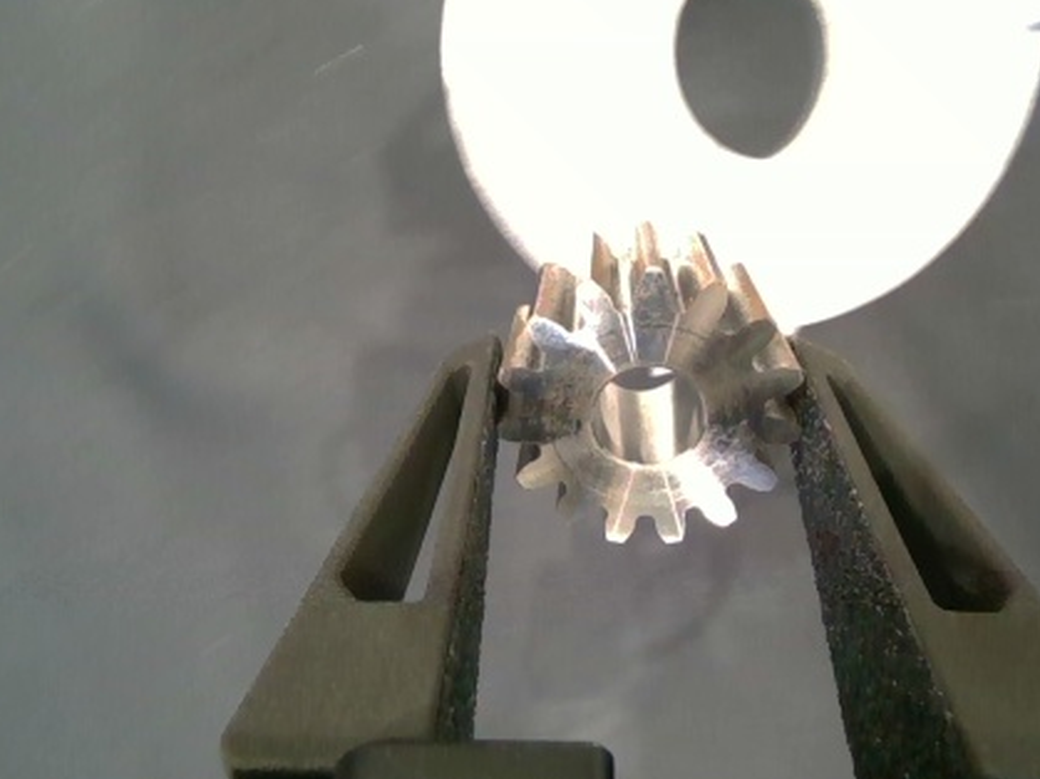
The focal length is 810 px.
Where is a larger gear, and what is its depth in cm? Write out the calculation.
Location: (668, 336)
Opposite edges: (617, 538), (677, 252)
Apparent size = √((677 - 617)² + (538 - 252)²) = 292 px
Actual size ≈ 4.2 cm
Depth = focal length × actual size / apparent size = 810 × 4.2 / 292 = 11.7 cm
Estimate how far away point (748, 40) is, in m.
0.200
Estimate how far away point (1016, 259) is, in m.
0.229
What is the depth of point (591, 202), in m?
0.203
